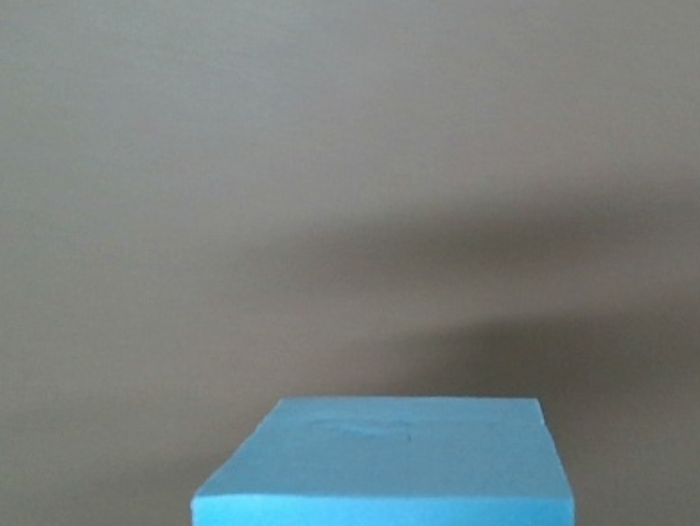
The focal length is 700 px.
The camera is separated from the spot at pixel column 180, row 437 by 34 cm.
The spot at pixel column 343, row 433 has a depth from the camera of 14 cm.
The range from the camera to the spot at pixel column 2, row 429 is 34 cm.
